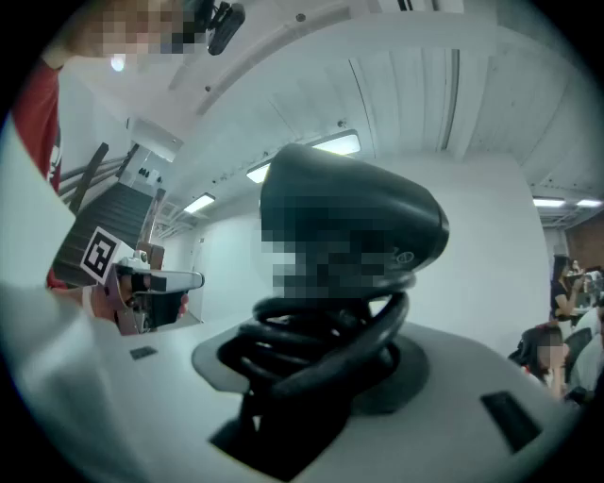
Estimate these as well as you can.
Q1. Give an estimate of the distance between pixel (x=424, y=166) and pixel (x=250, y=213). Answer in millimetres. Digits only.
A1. 2450

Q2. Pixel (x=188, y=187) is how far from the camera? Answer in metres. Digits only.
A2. 2.161

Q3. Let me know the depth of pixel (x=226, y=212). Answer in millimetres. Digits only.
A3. 2696

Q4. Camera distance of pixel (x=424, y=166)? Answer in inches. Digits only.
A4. 44.2

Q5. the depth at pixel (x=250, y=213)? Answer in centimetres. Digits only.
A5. 224.7

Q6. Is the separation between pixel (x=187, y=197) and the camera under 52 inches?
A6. nope

